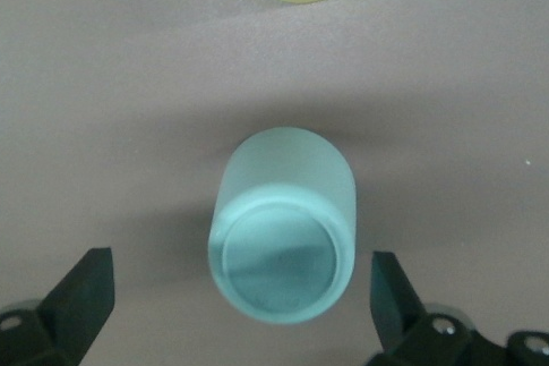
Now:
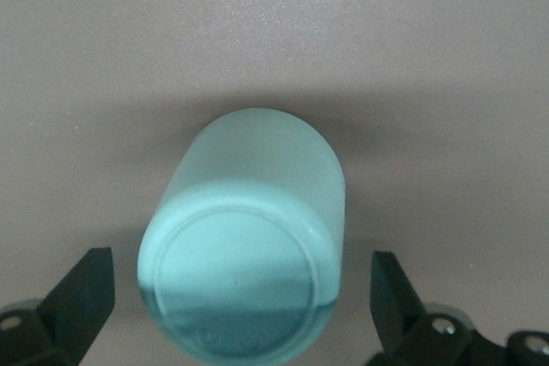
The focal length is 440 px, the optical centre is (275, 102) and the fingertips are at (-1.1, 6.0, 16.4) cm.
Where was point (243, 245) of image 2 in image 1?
[285, 230]
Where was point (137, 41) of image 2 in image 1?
[180, 79]
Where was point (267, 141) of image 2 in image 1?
[295, 154]
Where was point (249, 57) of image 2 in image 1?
[272, 86]
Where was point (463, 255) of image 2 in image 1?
[456, 234]
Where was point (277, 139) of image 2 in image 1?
[302, 153]
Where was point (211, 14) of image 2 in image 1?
[239, 54]
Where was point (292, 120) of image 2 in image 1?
[312, 137]
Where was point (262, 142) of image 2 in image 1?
[291, 155]
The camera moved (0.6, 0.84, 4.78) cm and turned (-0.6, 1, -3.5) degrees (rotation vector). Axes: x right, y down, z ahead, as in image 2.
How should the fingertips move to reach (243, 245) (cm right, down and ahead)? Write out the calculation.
Same point in image 1: (285, 230)
Lens distortion: small
Without the rotation = (285, 230) rotated by (0.6, -1, 3.5) degrees = (270, 225)
Shift in x = 270 - 243 = 27 px
Pixels from centre = 270 - 275 = -5 px
Depth = (focal length * move right - pixels from centre * move ahead) / shift = (440 * 0.6 - (-5) * 4.78) / 27 = (264 - (-23.9)) / 27 = 287.9 / 27 = 10.7 cm
Right of the camera = (x - centre x) * depth / focal length = (243 - 275) * 10.7 / 440 = -0.8 cm
Down from the camera = (y - centre y) * depth / focal length = (245 - 102) * 10.7 / 440 = 3.5 cm
Offset = (right, down, depth) - fingertips = (-0.8, 3.5, 10.7) - (-1.1, 6.0, 16.4) = (0.3, -2.5, -5.7) cm
Between the fingers? no
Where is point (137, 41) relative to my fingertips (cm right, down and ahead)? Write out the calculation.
Same point in image 1: (180, 79)
Lens distortion: small
Without the rotation = (180, 79) rotated by (0.6, -1, 3.5) degrees = (174, 68)
Shift in x = 174 - 137 = 37 px
Pixels from centre = 174 - 275 = -101 px
Depth = (focal length * move right - pixels from centre * move ahead) / shift = (440 * 0.6 - (-101) * 4.78) / 37 = (264 - (-482.78)) / 37 = 746.78 / 37 = 20.2 cm
Right of the camera = (x - centre x) * depth / focal length = (137 - 275) * 20.2 / 440 = -6.3 cm
Down from the camera = (y - centre y) * depth / focal length = (41 - 102) * 20.2 / 440 = -2.8 cm
Offset = (right, down, depth) - fingertips = (-6.3, -2.8, 20.2) - (-1.1, 6.0, 16.4) = (-5.2, -8.8, 3.8) cm
Between the fingers? no
